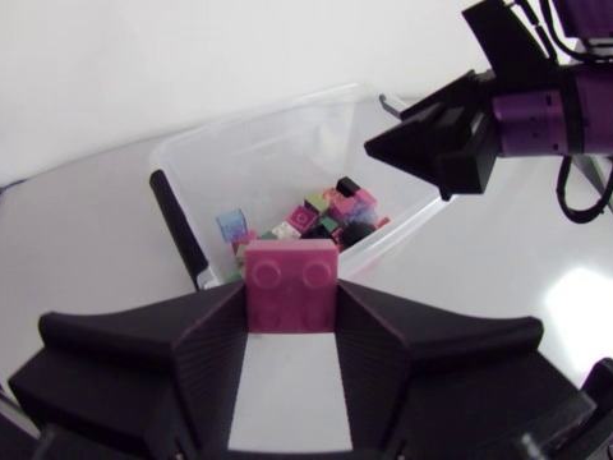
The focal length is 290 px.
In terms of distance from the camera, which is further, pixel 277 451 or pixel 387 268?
pixel 387 268

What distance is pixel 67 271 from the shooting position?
330mm

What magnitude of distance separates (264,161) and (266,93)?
1.015 ft

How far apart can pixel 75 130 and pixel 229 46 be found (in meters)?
0.359

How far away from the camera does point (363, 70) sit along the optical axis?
577mm

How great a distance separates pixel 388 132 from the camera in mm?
176

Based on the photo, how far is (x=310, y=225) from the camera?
386 millimetres

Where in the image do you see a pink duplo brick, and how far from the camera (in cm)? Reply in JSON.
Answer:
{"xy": [293, 274], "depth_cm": 9.2}

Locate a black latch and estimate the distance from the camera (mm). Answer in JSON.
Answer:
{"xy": [178, 230], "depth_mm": 181}

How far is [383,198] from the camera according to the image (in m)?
0.455

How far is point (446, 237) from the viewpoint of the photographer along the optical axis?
41.9 centimetres

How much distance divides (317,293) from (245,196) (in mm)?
262

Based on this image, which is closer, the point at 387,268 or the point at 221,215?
the point at 221,215

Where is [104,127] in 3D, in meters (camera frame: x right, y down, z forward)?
(-0.408, -0.202, 0.454)

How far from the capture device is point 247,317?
0.094 m

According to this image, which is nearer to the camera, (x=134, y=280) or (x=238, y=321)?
(x=238, y=321)

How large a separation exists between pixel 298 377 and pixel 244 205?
0.700 ft

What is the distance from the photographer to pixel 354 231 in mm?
375

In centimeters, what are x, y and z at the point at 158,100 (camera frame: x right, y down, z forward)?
(-28.5, -24.8, 46.8)
